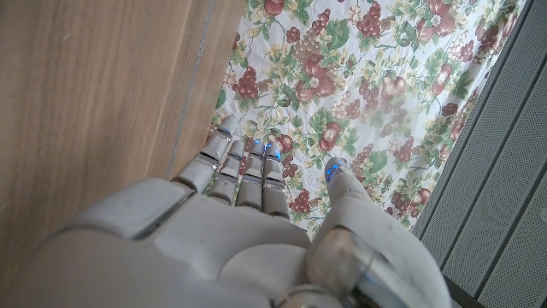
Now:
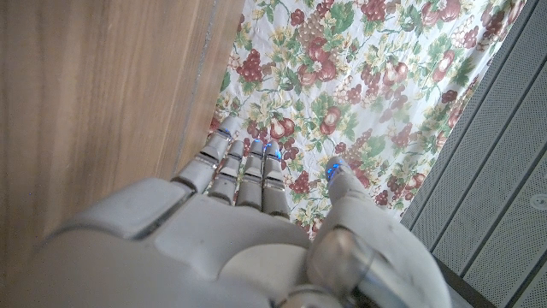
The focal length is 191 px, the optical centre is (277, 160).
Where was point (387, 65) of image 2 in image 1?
[385, 79]
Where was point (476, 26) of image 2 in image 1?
[471, 41]
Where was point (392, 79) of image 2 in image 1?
[391, 94]
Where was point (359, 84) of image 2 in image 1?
[357, 99]
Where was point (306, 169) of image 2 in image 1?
[306, 187]
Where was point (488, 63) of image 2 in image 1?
[486, 76]
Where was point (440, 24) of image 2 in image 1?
[435, 39]
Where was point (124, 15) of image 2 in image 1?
[88, 24]
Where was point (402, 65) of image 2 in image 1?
[401, 79]
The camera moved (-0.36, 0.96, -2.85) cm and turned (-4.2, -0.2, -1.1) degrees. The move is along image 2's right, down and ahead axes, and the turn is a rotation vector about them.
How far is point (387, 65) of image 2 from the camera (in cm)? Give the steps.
In image 1: (385, 79)
Lens distortion: small, but non-square pixels can throw off triangulation
Depth ≈ 63.6 cm
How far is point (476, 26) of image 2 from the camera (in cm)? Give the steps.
In image 1: (471, 41)
Lens distortion: small, but non-square pixels can throw off triangulation
Depth ≈ 62.6 cm
